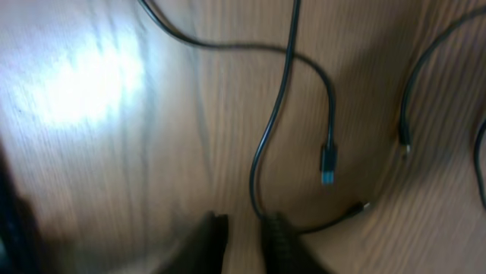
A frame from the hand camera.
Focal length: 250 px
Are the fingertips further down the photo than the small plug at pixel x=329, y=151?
yes
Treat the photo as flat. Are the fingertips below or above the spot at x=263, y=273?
above
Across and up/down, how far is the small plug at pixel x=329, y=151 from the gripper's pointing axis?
8.7 centimeters right; 5.1 centimeters down
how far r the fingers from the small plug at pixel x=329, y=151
18.1 centimeters
